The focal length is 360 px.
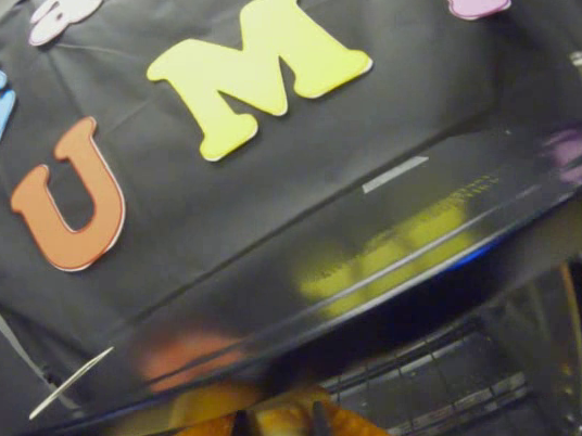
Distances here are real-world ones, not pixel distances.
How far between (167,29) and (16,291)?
31.54 inches

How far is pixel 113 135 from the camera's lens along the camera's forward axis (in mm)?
625

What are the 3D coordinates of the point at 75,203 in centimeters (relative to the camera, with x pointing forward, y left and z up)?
(64.6, 45.7, 5.3)

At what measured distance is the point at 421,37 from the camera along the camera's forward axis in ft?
1.721

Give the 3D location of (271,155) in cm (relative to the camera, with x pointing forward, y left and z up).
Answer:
(57.9, 3.1, 12.0)

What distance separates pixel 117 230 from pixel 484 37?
846 millimetres

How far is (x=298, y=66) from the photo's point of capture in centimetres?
56.5

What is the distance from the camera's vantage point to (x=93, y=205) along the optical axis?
0.638 meters

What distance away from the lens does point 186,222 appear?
23.99 inches

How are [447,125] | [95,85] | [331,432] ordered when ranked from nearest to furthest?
[331,432]
[447,125]
[95,85]

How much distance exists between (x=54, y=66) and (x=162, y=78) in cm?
35.4

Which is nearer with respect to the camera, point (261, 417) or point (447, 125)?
point (261, 417)

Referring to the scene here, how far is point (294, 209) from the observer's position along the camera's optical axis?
1.903ft

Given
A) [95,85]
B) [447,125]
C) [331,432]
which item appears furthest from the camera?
[95,85]

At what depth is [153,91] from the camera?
0.607 metres

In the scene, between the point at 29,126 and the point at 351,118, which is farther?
the point at 29,126

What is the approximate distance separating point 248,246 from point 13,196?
2.088ft

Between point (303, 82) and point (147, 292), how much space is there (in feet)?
1.738

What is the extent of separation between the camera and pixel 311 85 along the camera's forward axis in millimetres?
563

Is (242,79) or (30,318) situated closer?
(242,79)

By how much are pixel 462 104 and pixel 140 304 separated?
73.7 centimetres

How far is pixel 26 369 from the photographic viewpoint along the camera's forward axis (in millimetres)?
523

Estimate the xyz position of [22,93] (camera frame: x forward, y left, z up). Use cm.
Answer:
(65.7, 68.7, 41.3)
